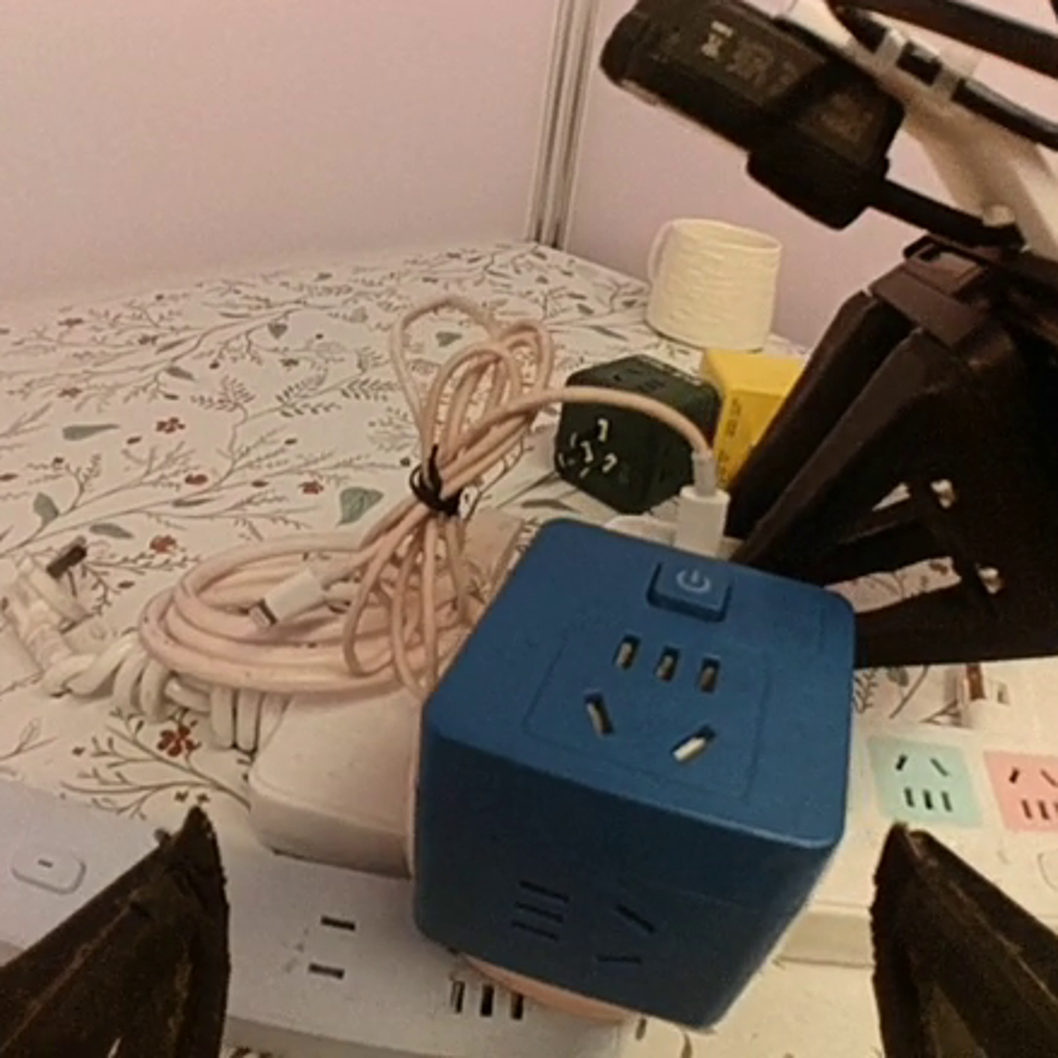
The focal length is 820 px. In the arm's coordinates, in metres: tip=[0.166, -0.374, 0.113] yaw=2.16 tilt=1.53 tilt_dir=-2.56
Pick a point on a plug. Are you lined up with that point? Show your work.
Plug: pixel (632, 786)
Going straight down, the gripper lands: below the image
Offset right in the image ≈ 0.008 m
Offset up in the image ≈ 0.009 m
Image right, in the arm's axes = (cos(yaw), sin(yaw)) = (cos(2.16), sin(2.16)) = (-0.556, 0.831)
Image up, in the arm's axes = (-sin(yaw), cos(yaw)) = (-0.831, -0.556)
Move = offset right × image right + offset up × image up = 0.008 × (-0.556, 0.831) + 0.009 × (-0.831, -0.556) = (-0.012, 0.002) m
Target = tip + move = (0.166, -0.374) + (-0.012, 0.002) = (0.154, -0.372) m
Length of the move = √((-0.012)² + 0.002²) = 0.012 m
Lined up (within 0.02 m)? 0.012 < 0.02, so yes
